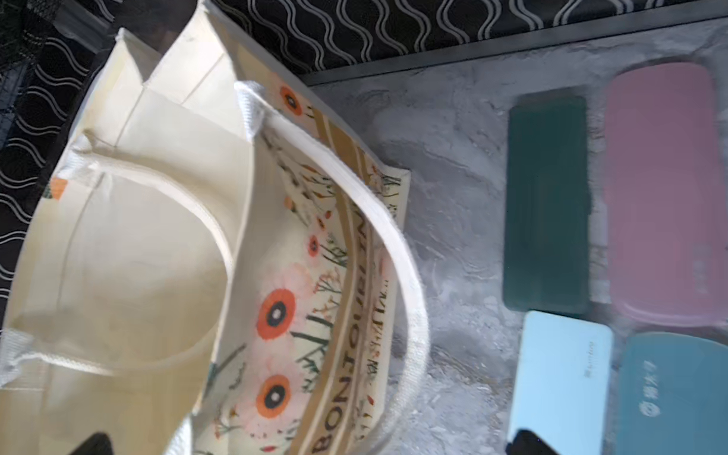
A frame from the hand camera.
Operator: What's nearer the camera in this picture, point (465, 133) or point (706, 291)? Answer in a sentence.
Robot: Point (706, 291) is closest.
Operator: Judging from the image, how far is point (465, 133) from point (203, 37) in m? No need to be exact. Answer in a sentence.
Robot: My estimate is 0.32 metres.
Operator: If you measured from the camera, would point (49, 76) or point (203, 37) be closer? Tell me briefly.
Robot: Point (203, 37), it seems.
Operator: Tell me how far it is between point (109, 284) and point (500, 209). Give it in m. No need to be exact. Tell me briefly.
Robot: ~0.38 metres
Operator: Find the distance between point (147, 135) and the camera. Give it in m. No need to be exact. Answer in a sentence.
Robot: Its depth is about 0.29 metres.
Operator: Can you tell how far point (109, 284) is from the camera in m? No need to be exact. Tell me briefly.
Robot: Estimated at 0.32 metres.
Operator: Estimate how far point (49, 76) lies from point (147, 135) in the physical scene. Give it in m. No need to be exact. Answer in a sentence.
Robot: It's about 0.46 metres.
